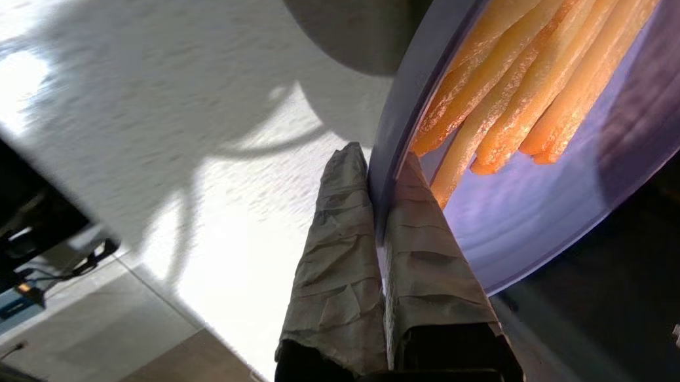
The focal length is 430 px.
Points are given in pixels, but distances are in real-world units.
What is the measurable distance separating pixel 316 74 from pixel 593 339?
0.613 feet

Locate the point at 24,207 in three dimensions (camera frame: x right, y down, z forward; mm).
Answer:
(-647, 33, 857)

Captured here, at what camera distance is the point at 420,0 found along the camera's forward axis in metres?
0.221

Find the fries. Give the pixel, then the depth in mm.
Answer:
[540,76], 150 mm

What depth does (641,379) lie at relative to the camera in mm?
192

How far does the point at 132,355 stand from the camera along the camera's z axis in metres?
1.689

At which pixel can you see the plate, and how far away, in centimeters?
(566, 206), 22.9 centimeters

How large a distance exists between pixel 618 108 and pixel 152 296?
1615 millimetres

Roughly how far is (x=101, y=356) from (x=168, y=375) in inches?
15.62

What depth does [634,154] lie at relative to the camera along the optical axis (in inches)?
8.88

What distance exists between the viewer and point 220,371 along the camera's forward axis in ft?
6.901

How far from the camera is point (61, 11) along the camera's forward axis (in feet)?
0.478

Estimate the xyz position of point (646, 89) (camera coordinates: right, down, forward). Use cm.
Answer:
(14.5, -4.8, 20.5)

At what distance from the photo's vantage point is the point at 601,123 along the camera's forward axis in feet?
0.701

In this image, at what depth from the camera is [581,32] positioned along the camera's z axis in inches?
5.69

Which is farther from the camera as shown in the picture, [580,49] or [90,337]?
[90,337]

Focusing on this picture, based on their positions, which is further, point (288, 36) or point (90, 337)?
point (90, 337)

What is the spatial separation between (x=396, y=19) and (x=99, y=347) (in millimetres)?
1758

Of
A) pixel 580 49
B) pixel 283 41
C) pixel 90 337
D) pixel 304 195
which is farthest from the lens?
pixel 90 337
